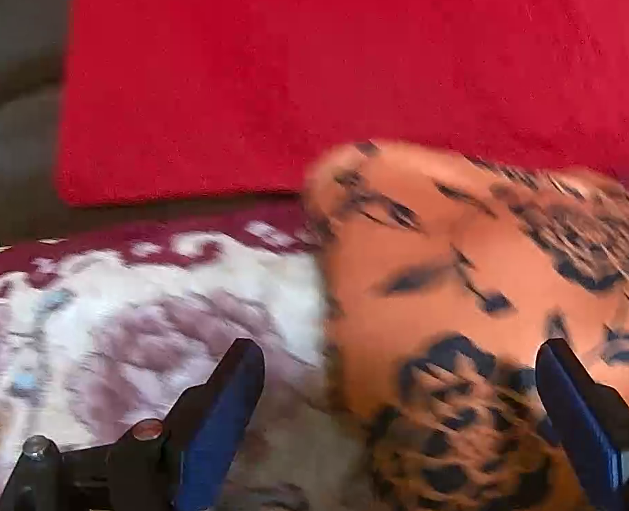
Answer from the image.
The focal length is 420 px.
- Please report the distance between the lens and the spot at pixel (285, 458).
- 0.172 m
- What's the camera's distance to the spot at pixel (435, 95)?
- 0.339 m
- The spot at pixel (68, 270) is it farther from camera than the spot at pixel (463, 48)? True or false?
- false
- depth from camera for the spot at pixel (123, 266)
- 0.269 m
